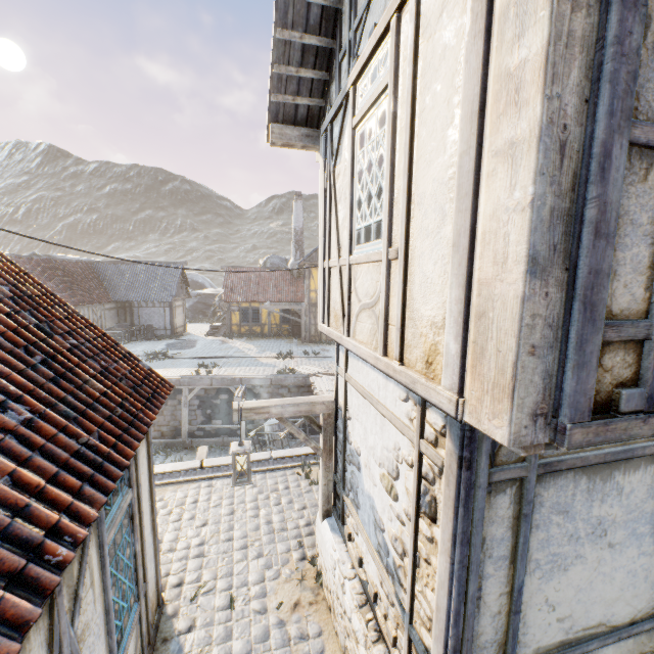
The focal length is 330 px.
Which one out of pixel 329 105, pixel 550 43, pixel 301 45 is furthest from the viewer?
pixel 329 105

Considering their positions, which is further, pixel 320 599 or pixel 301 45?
pixel 320 599

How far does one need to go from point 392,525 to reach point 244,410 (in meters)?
2.40

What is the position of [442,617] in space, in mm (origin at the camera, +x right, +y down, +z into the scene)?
(872, 2186, 2459)

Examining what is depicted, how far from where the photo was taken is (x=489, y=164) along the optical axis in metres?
1.69

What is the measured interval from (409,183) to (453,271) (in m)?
0.90

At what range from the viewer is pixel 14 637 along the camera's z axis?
1.66 m

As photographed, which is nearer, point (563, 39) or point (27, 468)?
point (563, 39)

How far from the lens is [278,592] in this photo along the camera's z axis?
16.7 ft

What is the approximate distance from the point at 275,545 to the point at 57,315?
17.0ft

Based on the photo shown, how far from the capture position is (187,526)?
251 inches

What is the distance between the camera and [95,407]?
3.53m

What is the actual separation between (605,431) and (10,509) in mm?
3539

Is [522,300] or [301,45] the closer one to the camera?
[522,300]

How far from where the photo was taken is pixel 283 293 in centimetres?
2730

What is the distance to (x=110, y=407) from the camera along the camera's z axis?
12.3 feet

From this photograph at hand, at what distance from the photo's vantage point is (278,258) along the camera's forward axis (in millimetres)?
37188

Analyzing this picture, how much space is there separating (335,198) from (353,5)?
208cm

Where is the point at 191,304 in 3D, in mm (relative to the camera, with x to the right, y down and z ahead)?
(-15760, -2676, 38062)

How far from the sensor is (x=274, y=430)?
1410cm

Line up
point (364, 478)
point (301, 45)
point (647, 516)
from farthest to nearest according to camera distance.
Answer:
point (301, 45) > point (364, 478) > point (647, 516)

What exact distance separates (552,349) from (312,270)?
75.2 feet

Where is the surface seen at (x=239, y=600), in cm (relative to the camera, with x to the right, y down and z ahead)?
(-132, 413, 494)
